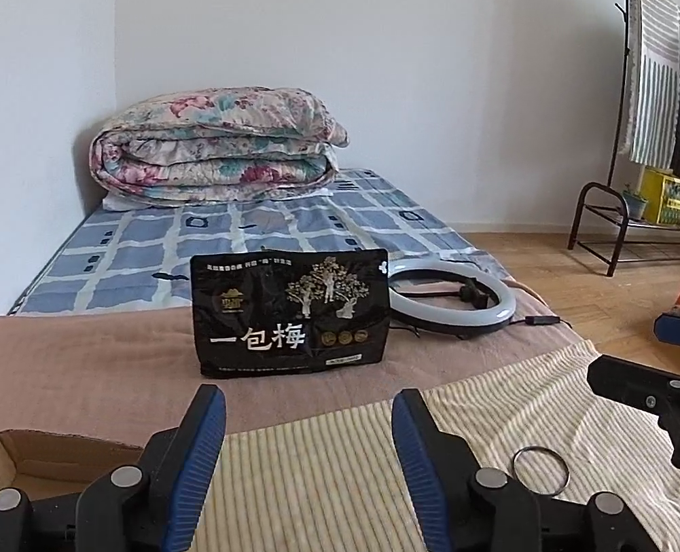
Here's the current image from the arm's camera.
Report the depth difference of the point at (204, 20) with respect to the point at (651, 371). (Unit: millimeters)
I'd say 1181 millimeters.
